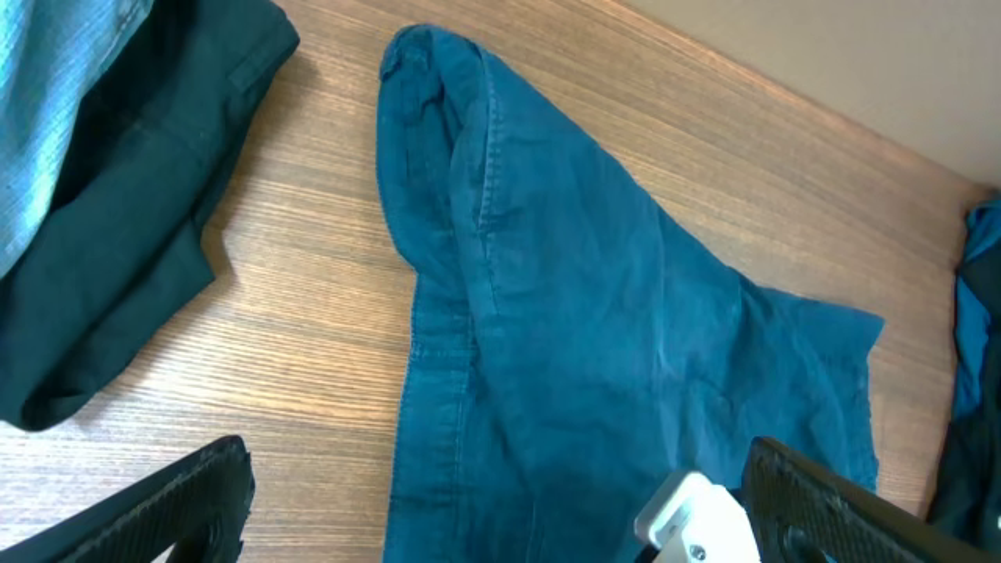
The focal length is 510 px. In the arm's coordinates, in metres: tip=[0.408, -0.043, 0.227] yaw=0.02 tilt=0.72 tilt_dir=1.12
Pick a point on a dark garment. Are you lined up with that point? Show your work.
Dark garment: pixel (110, 236)
Going straight down, the gripper lands at: (354, 396)
Error right in the picture ≈ -0.124 m
Error up in the picture ≈ 0.078 m
Picture right, in the arm's axes = (cos(yaw), sin(yaw)) = (cos(0.02), sin(0.02)) = (1.000, 0.020)
Picture up, in the arm's axes = (-sin(yaw), cos(yaw)) = (-0.020, 1.000)
Move = error right × picture right + error up × picture up = -0.124 × (1.000, 0.020) + 0.078 × (-0.020, 1.000) = (-0.126, 0.076) m
Target = tip + move = (0.408, -0.043) + (-0.126, 0.076) = (0.282, 0.033) m
Distance to move = √((-0.126)² + 0.076²) = 0.147 m
Lined up (within 0.02 m)? 0.147 ≥ 0.02, so no
